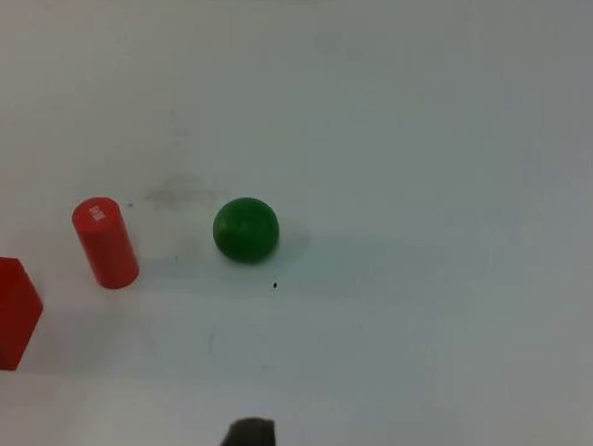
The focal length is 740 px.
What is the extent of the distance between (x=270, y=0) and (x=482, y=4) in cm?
20.3

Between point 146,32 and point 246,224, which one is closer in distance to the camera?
point 246,224

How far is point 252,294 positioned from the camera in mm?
491

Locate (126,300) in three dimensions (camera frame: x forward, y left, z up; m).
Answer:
(0.489, 0.112, -0.051)

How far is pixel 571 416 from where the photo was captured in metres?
0.42

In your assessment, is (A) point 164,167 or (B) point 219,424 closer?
(B) point 219,424

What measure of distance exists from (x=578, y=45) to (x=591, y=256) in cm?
25.4

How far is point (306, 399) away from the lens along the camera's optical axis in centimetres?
43.5

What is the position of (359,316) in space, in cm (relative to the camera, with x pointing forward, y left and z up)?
(47.6, -4.1, -6.0)

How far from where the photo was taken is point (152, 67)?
0.67m

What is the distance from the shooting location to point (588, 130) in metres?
0.60

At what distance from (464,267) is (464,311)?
0.04 metres

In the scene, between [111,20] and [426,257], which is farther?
[111,20]

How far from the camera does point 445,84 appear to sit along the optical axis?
0.64 metres

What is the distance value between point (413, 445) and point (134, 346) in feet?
0.60

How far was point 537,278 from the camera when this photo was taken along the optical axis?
49.4 cm

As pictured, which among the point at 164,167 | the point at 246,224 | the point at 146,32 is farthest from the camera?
the point at 146,32

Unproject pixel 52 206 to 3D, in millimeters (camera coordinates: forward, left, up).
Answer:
(549, 178, 12)

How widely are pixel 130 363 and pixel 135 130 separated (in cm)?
22.3

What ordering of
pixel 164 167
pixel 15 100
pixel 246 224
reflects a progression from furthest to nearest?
pixel 15 100, pixel 164 167, pixel 246 224

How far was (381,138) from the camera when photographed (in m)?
0.60

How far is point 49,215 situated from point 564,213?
1.218ft

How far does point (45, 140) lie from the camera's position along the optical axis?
60.0 cm
